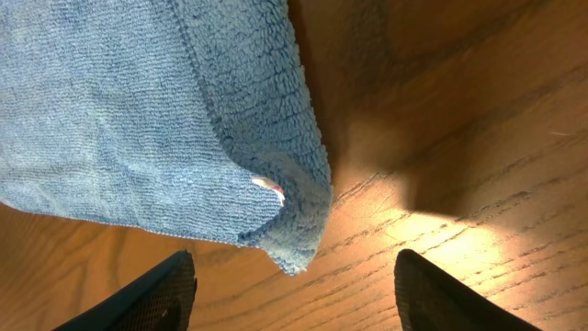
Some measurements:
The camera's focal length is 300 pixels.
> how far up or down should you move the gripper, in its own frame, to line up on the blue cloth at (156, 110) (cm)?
The up/down move of the end effector in its own frame that lines it up with the blue cloth at (156, 110) is 3.7 cm up.
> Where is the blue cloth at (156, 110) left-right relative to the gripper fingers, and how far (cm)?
6.1 cm to the left to line up with the blue cloth at (156, 110).
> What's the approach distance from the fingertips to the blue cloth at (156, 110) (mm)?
59 mm forward.
